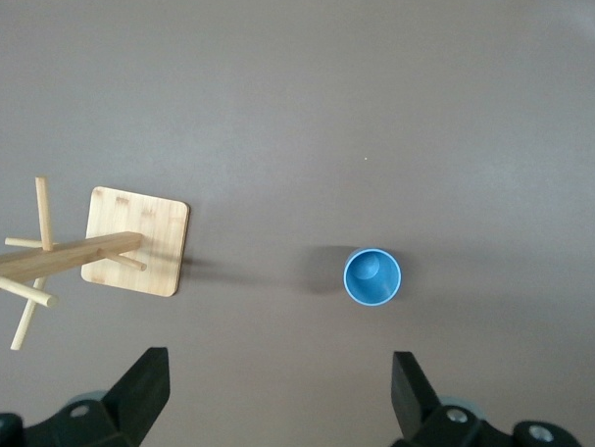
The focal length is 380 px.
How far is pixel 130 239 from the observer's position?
59.2 centimetres

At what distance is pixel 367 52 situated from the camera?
0.603 meters

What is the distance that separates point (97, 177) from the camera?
634mm

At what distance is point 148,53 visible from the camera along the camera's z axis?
618mm

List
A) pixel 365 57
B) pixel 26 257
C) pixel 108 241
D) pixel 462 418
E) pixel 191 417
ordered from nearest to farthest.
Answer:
1. pixel 462 418
2. pixel 26 257
3. pixel 108 241
4. pixel 365 57
5. pixel 191 417

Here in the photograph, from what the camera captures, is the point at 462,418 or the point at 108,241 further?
the point at 108,241

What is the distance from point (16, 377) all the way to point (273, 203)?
544 mm

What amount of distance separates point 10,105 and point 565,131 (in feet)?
2.963

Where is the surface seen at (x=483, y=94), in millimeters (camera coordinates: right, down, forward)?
(297, -206, 599)

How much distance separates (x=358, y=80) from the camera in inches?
23.86

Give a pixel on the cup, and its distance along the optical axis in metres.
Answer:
[373, 277], 0.615 metres

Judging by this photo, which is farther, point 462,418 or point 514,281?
point 514,281

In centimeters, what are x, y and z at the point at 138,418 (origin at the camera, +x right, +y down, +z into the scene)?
(-5.3, 6.5, 12.6)

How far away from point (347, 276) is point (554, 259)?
13.67 inches

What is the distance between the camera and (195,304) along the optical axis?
64.1 centimetres

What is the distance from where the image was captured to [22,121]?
63.3 cm

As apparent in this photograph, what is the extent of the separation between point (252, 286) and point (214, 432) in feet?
0.880

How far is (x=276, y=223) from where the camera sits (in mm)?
627
